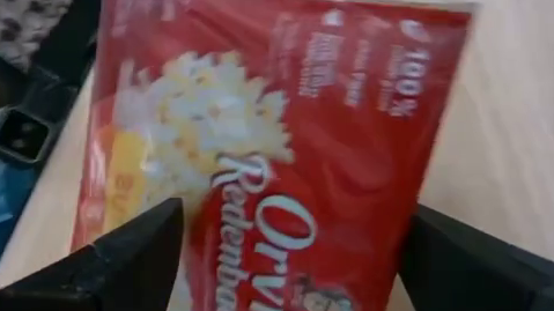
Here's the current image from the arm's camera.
the popcorn bag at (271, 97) fingertip range ... 3 centimeters
